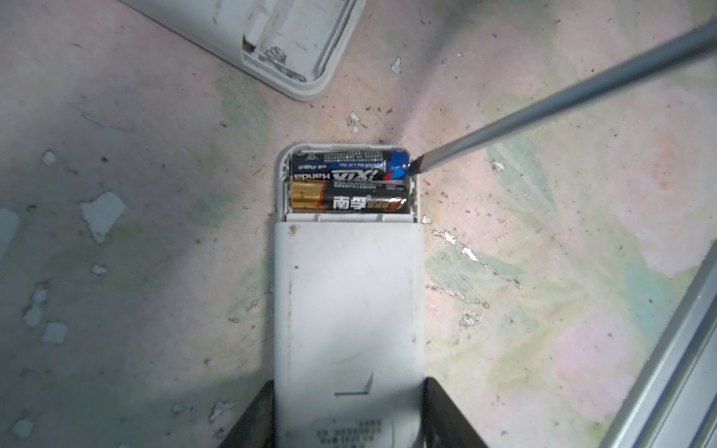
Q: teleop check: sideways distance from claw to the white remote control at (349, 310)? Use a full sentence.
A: The lateral move that lines the hand up with the white remote control at (349, 310) is 0.1 centimetres to the right.
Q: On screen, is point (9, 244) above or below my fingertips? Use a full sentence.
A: In the 2D image, point (9, 244) is above the fingertips.
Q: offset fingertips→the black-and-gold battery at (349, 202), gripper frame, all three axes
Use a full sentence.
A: In the end effector's own frame, reaching the black-and-gold battery at (349, 202) takes a move of 0.1 centimetres to the right, 6.0 centimetres up and 2.5 centimetres forward.
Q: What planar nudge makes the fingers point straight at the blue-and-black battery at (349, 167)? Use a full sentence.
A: Lining the jaws up with the blue-and-black battery at (349, 167) requires a translation of 0.1 centimetres to the right and 7.0 centimetres up.
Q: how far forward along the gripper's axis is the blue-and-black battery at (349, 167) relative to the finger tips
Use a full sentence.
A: Only counting the approach direction, the blue-and-black battery at (349, 167) is forward of the fingertip plane by 3.1 centimetres.
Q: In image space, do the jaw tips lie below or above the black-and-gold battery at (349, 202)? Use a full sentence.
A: In the image, the jaw tips are below the black-and-gold battery at (349, 202).
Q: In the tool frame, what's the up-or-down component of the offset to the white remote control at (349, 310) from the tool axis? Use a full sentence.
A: From the hand camera's perspective, the white remote control at (349, 310) is offset from the gripper centerline by 3.2 centimetres up.
